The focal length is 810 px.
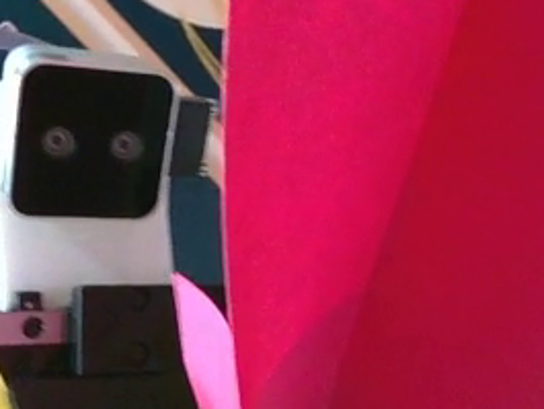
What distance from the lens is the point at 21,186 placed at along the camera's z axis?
0.686ft

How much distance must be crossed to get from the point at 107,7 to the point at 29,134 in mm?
583

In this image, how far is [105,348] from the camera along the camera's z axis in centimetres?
21.3

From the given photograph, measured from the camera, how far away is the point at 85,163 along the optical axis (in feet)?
0.70

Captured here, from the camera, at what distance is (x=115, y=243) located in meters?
0.22

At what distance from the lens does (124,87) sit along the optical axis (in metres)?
0.21

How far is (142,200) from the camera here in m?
0.23

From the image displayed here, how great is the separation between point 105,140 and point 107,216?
22 millimetres

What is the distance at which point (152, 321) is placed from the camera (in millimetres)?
220

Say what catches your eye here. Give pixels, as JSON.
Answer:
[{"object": "paper", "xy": [497, 124]}]

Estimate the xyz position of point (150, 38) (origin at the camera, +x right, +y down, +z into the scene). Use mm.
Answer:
(-116, -158, 768)

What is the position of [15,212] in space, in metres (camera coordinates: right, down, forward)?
(-0.068, 0.002, 0.212)

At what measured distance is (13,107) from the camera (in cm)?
20.3
